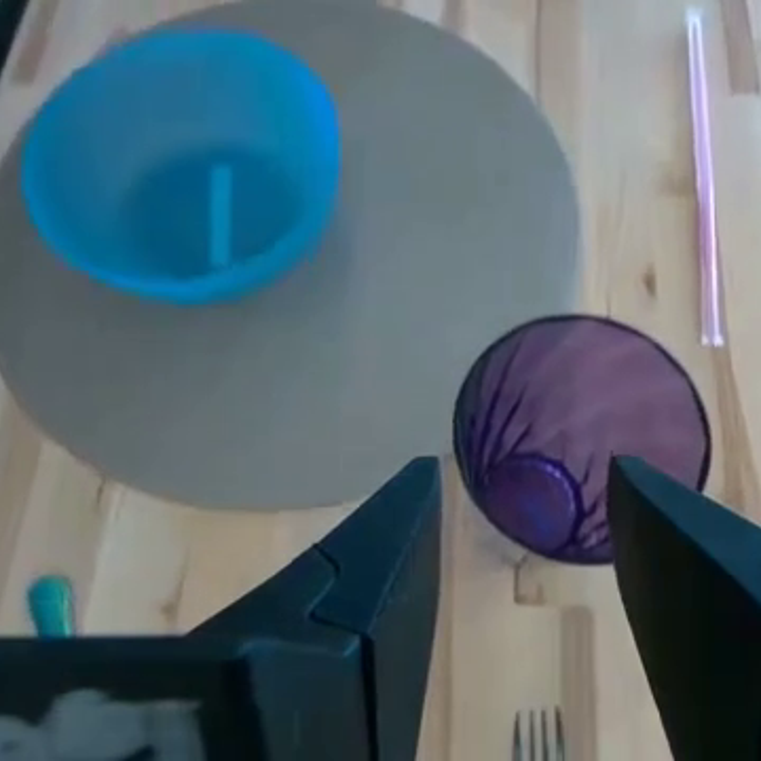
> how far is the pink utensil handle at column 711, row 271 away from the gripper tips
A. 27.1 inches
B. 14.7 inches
B
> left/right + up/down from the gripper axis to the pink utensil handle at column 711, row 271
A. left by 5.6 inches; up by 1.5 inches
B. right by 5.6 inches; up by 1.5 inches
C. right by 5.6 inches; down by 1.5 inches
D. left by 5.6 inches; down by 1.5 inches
C
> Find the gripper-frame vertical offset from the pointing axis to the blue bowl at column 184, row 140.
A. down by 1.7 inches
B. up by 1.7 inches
B
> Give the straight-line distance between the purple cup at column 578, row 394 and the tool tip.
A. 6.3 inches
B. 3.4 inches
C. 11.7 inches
A
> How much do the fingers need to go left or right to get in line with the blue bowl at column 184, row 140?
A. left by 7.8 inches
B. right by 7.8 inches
A
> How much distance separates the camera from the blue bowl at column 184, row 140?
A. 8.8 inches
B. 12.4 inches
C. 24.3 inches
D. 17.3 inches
D
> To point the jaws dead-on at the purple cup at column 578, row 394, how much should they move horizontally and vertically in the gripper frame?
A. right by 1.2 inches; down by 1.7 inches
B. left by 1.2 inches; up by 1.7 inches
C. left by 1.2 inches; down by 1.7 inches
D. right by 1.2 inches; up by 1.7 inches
A
